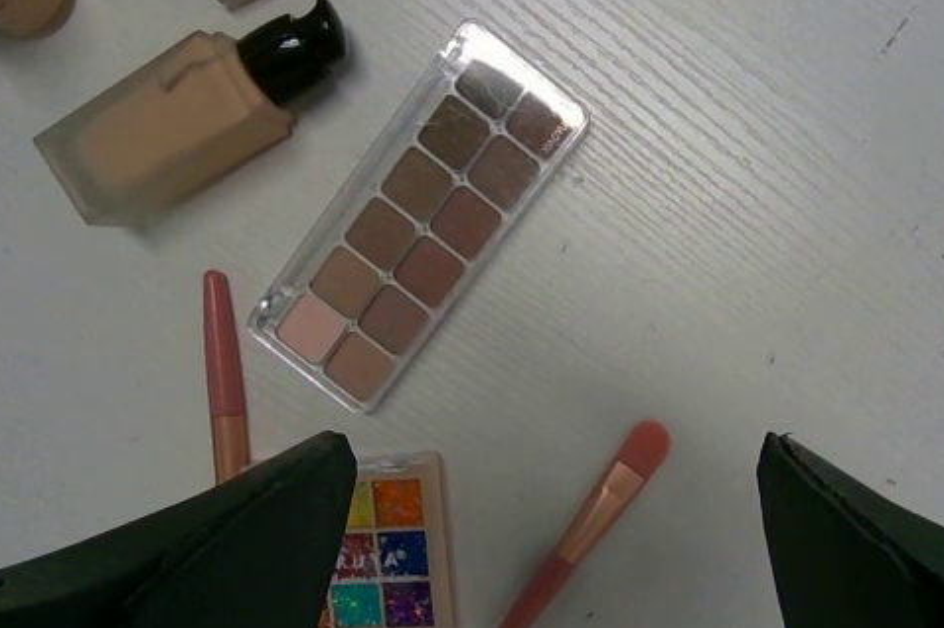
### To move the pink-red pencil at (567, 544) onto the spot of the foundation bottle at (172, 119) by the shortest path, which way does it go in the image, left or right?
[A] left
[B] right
A

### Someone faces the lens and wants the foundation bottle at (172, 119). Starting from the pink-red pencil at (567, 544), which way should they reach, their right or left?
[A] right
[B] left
A

